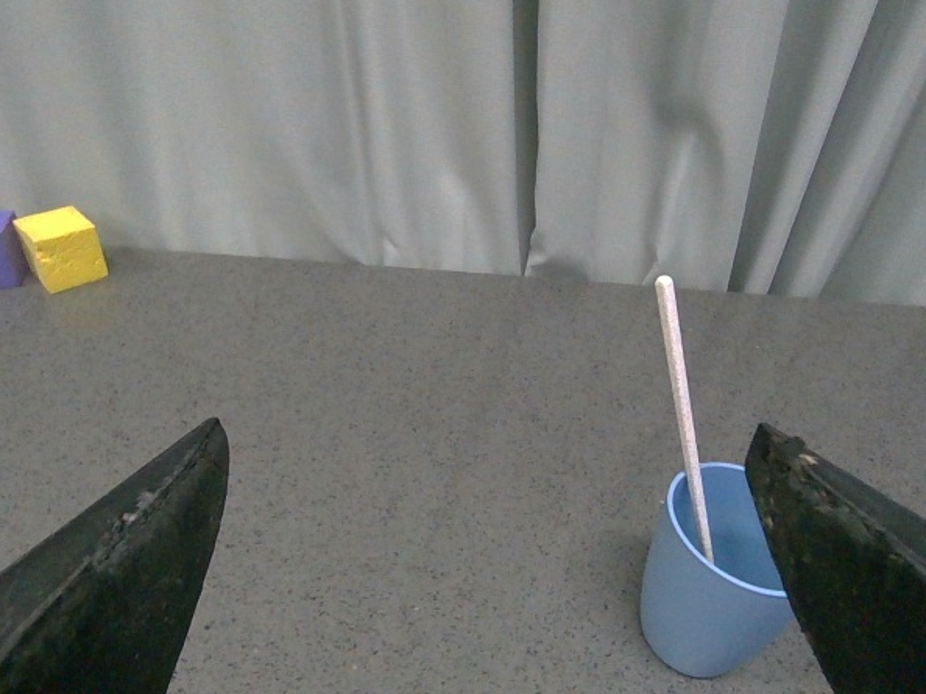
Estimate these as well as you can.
[request] cup visible? Return a boolean.
[reply] True
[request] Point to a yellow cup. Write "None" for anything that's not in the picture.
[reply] None
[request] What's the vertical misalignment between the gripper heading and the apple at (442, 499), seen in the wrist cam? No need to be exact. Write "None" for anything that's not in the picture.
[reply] None
